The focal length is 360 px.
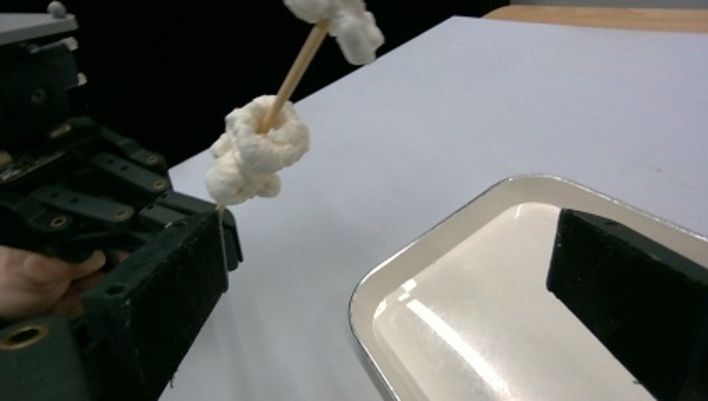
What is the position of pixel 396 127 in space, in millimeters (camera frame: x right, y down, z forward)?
(43, -71, 351)

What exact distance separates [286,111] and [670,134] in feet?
0.843

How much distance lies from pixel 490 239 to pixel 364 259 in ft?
0.259

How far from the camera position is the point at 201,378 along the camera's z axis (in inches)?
8.25

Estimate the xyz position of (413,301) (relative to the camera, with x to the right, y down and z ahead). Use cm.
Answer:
(3.4, 5.6, 20.2)

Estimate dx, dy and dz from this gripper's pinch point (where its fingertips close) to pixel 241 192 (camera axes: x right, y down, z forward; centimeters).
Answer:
(-4.4, -1.1, 0.3)

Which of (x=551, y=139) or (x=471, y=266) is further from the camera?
(x=551, y=139)

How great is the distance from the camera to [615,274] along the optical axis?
0.075 m

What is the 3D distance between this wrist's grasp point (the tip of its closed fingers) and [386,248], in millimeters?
130

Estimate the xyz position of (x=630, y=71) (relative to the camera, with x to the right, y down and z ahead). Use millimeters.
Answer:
(231, -108, 298)

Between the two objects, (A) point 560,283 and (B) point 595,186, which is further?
(B) point 595,186

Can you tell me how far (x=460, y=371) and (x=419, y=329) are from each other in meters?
0.029

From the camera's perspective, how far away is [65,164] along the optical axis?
162mm

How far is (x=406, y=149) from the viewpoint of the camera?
1.043ft

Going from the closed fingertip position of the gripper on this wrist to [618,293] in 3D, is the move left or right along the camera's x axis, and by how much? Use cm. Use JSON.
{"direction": "right", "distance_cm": 4.6}

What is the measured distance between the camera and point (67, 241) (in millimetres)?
148

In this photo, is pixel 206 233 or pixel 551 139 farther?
pixel 551 139

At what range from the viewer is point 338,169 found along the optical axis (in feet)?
1.082

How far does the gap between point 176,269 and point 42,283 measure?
132mm

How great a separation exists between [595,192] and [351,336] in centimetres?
15.3

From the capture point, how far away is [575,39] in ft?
1.209

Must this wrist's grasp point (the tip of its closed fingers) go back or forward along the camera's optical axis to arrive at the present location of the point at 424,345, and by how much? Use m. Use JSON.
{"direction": "forward", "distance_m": 0.068}

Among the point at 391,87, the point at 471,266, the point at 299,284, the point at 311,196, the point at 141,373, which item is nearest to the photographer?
the point at 141,373

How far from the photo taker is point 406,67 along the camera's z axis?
0.455m

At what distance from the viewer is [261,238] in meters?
0.290

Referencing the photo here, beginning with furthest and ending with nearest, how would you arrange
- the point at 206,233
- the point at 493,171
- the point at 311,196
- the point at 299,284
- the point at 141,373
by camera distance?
the point at 311,196 > the point at 493,171 > the point at 299,284 > the point at 206,233 > the point at 141,373

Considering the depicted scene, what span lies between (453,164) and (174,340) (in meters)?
0.248
